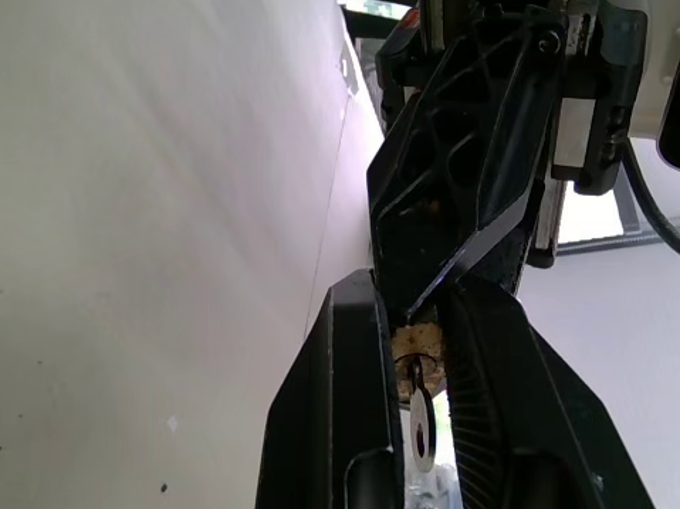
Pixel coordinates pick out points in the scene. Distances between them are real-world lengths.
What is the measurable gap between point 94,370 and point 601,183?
0.167 metres

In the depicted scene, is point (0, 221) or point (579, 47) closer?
point (579, 47)

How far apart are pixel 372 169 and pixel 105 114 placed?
15.6cm

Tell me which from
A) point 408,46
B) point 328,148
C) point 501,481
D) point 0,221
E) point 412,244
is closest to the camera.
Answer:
point 501,481

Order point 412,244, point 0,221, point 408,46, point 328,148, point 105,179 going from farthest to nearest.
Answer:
point 328,148, point 105,179, point 0,221, point 408,46, point 412,244

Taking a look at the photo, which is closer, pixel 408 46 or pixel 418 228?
pixel 418 228

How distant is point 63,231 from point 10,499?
0.084m

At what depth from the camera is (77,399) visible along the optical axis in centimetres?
17.9

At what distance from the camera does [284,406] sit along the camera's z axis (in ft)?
0.222

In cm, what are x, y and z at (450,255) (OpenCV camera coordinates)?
(1.8, 0.0, 8.9)

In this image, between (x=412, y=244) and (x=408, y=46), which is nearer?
(x=412, y=244)

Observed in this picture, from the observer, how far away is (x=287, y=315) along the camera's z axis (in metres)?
0.354

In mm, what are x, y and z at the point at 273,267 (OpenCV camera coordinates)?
(-41, 8, 346)

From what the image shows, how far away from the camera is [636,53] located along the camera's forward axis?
0.123 metres

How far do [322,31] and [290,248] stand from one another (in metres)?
0.292

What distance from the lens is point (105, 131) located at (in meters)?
0.217

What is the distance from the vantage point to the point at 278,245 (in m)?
0.360

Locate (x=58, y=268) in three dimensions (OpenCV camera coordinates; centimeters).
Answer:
(-9.2, 0.5, 18.2)

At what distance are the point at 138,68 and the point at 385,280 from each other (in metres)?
0.204

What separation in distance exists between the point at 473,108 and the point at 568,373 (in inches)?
2.07

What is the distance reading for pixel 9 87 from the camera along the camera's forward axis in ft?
0.578

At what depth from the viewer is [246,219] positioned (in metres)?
0.323

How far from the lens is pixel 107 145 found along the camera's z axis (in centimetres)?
21.6
